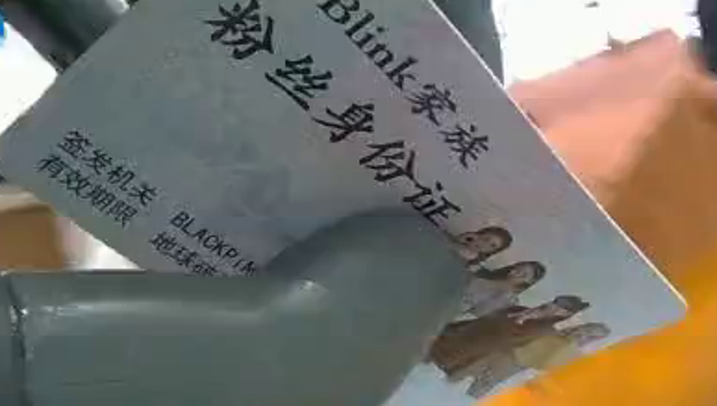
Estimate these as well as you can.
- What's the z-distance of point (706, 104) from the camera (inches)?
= 10.9
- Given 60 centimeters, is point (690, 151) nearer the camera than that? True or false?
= true
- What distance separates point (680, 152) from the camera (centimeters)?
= 27.0
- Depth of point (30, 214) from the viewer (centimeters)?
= 116.1
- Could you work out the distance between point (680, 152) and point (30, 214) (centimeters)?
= 106.0
